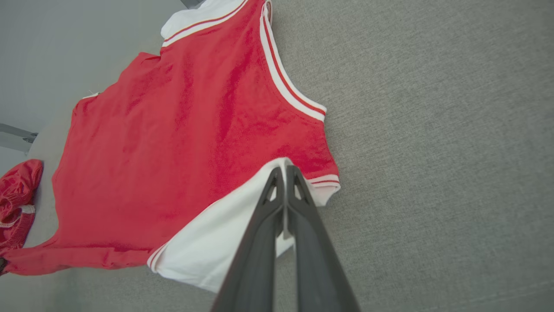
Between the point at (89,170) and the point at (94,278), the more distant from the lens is the point at (89,170).
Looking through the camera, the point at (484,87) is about 155 mm away.
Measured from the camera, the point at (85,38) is 619 mm away.
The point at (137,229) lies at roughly 227 mm from the camera.
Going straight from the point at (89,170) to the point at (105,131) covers 58 mm.
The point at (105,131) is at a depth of 300 mm.
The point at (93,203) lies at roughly 269 mm from the camera.
